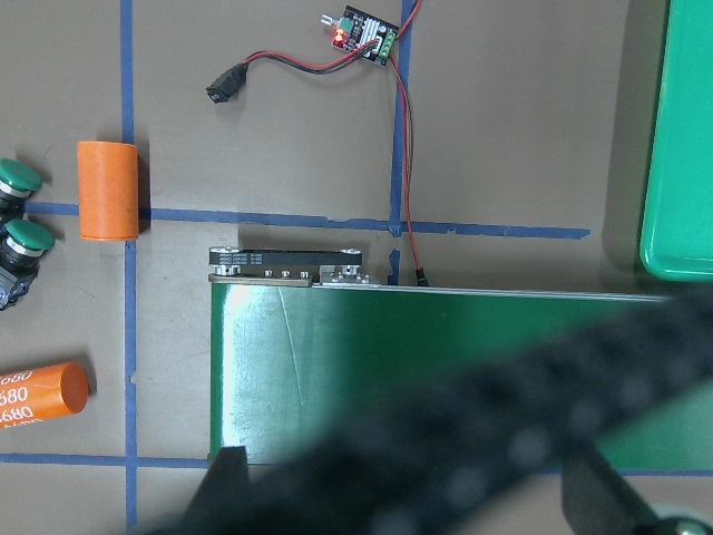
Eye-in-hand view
the surface at (536,305) depth value	0.418m
the surface at (267,137) depth value	0.462m
the surface at (235,226) to the surface at (655,70) dist	0.410m
